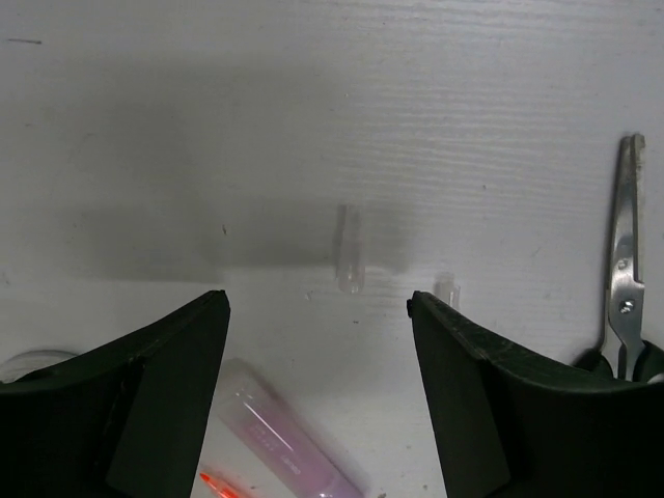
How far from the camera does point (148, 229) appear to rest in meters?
0.147

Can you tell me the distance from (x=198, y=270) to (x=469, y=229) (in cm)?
10.5

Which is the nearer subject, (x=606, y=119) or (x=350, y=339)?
(x=606, y=119)

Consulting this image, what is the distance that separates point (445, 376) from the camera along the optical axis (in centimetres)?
10.9

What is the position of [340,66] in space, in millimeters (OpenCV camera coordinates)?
(2, -59, 127)

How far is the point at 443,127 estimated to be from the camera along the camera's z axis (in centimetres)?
13.7

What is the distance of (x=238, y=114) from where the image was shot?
13.2 centimetres

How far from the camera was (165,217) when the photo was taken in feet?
0.478

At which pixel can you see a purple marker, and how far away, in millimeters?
[280, 436], 184 millimeters

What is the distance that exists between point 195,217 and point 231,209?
0.045ft

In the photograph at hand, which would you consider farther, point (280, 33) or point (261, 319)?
point (261, 319)

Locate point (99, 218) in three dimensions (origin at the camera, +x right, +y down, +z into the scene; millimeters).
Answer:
(-85, -13, 145)

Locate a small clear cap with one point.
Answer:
(350, 249)

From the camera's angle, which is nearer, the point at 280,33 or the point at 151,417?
the point at 151,417

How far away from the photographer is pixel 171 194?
14.2 centimetres

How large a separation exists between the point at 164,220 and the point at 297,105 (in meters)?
0.063

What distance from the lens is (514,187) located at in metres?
0.147

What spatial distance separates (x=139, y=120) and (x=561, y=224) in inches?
6.14

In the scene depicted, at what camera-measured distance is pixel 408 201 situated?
0.485 ft
